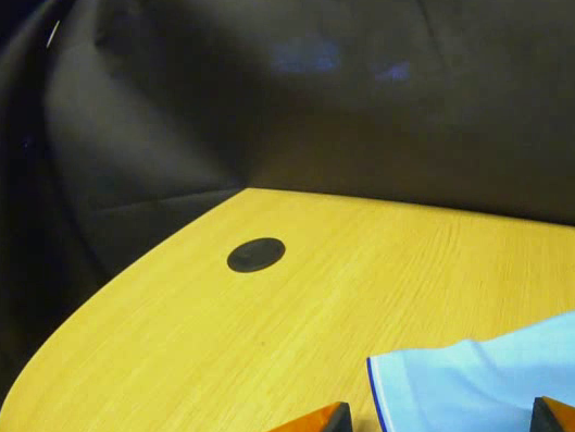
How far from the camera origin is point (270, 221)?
0.35 meters

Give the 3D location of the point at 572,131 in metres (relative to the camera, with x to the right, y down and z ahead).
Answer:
(0.214, -0.089, 0.202)

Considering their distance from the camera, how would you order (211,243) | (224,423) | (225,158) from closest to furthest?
1. (224,423)
2. (211,243)
3. (225,158)

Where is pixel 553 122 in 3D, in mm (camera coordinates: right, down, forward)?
(199, -96, 209)

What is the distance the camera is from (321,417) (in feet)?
0.39

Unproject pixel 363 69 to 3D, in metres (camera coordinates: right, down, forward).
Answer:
(0.054, -0.150, 0.285)

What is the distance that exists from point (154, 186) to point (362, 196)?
0.32 metres

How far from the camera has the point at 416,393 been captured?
0.13 m

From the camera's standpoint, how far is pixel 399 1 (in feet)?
0.77

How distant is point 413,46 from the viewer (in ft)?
0.82

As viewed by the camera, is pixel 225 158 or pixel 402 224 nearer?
pixel 402 224

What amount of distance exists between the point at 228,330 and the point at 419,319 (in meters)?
0.12

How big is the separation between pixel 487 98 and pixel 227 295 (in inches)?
10.38

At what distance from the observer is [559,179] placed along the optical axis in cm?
22.7

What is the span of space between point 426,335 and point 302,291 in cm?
9.3

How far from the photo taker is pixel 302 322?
0.20 metres

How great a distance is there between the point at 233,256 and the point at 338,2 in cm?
26.5

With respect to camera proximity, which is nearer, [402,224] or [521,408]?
[521,408]

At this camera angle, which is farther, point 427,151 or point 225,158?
point 225,158

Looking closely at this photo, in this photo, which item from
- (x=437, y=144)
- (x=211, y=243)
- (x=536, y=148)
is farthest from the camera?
(x=211, y=243)

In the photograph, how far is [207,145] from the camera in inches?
17.22

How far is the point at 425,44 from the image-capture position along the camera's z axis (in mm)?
243

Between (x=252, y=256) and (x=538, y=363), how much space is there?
0.23 metres
